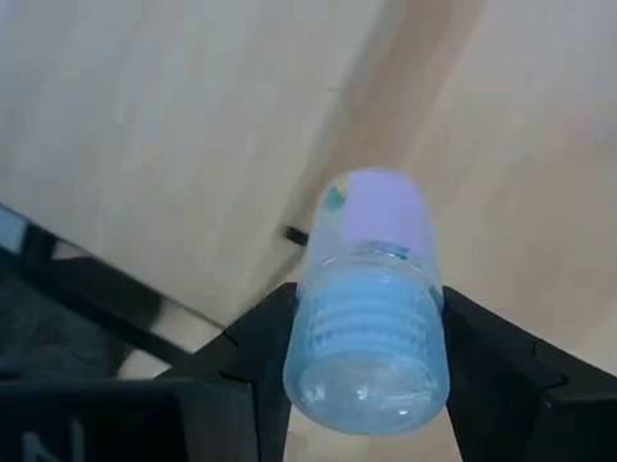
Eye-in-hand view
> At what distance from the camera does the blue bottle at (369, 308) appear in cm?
7.6 cm
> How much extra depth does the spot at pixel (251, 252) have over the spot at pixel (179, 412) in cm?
15.2 cm
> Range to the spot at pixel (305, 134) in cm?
17.0 cm
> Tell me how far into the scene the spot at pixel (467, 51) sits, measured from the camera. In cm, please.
28.0 cm
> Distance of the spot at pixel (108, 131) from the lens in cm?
19.0 cm
